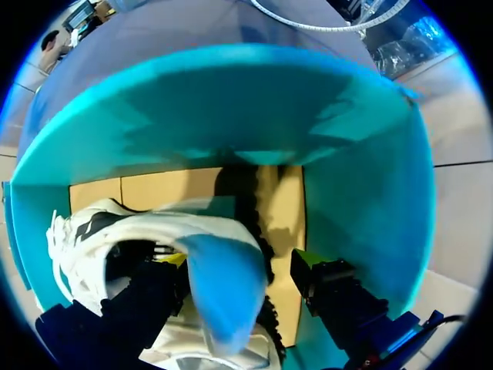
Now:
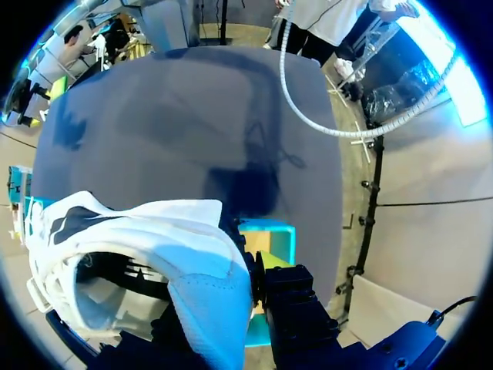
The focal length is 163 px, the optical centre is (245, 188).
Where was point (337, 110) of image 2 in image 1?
hidden
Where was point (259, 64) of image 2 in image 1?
out of view
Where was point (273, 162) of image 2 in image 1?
hidden
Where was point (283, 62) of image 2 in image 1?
out of view
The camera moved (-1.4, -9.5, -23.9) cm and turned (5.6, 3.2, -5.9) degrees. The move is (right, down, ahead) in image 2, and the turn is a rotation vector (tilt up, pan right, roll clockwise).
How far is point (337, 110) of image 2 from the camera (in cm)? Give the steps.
In image 1: hidden, so can't triangulate
Estimated depth ≈ 136.6 cm
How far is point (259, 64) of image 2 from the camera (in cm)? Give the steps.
In image 1: out of view, so can't triangulate
Estimated depth ≈ 46.4 cm
